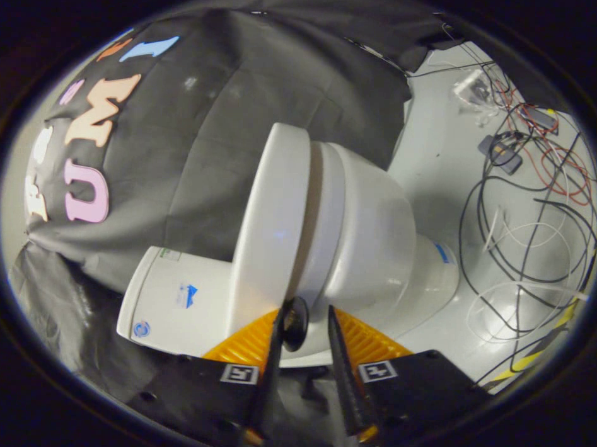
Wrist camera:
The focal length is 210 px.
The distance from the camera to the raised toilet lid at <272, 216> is 14 centimetres.
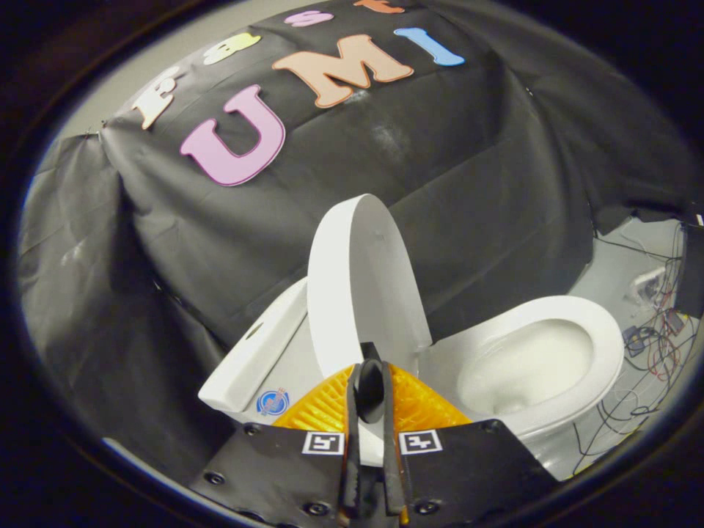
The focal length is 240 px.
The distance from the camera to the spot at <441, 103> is 53 centimetres.
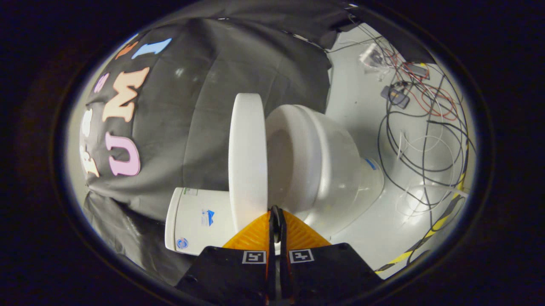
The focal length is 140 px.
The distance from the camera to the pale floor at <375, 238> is 30 centimetres.
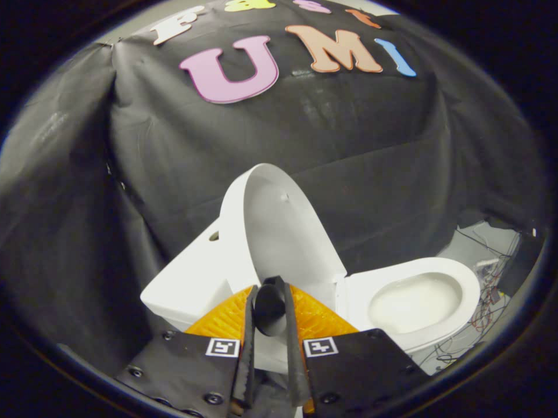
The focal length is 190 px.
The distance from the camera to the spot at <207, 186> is 56 centimetres.
